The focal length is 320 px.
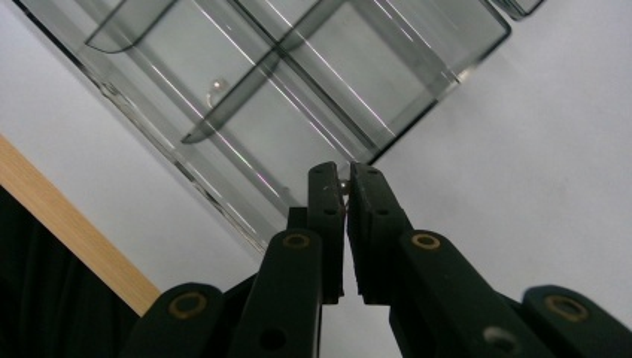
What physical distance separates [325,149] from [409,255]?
10.4 cm

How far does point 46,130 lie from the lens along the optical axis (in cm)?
16.9

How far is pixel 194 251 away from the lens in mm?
174

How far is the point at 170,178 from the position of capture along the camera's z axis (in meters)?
0.170

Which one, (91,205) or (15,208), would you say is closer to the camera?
(91,205)

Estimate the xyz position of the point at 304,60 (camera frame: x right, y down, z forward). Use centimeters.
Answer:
(-0.5, -5.9, 16.0)

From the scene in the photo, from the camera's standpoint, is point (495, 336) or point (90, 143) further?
point (90, 143)

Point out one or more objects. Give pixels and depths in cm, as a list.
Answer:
- box [245,82]: 16.1 cm

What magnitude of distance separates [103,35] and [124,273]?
137 mm

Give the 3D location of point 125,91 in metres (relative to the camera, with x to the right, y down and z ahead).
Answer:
(-0.097, -0.045, 0.165)

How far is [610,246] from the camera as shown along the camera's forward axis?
0.165 metres

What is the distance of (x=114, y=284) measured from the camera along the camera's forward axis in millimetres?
201

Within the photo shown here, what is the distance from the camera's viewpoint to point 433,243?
71 millimetres

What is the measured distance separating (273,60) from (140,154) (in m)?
0.085

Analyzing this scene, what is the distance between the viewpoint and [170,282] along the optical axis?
6.96 inches

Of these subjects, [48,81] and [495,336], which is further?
[48,81]

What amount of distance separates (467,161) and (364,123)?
2.19 inches

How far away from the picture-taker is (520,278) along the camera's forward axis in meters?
0.169
